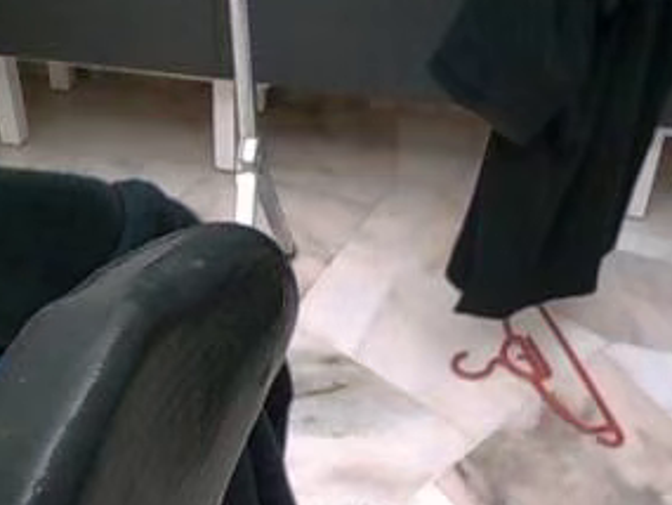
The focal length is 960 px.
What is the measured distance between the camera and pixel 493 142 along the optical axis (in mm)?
996

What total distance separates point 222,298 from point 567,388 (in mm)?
1151

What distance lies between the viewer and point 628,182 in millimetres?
1092

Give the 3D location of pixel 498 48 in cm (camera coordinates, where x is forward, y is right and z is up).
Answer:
(89.5, 15.5, 19.3)

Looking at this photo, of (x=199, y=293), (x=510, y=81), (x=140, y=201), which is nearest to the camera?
(x=199, y=293)

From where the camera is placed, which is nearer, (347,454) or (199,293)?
(199,293)

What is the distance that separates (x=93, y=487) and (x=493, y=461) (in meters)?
1.057

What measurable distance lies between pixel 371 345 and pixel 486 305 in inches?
7.36

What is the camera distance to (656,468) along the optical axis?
1.073 metres

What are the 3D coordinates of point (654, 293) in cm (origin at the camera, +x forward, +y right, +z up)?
(134.0, 46.3, -5.9)

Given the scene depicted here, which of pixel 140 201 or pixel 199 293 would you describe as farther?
pixel 140 201

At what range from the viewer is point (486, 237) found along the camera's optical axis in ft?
3.505

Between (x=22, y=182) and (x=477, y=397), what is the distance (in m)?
1.010

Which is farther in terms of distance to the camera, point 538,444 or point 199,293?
point 538,444

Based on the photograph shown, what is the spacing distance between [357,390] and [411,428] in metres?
0.089

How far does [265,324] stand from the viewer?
0.091 m

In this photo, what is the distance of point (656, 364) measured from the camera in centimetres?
121.6

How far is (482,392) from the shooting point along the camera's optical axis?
3.827 feet

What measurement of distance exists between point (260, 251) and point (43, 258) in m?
0.116

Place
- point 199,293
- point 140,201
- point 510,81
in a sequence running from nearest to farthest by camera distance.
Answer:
point 199,293, point 140,201, point 510,81

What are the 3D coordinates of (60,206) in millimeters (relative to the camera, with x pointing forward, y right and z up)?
(202, -57, 9)

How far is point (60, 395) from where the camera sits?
66mm

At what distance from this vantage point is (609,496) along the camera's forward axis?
104.0 centimetres
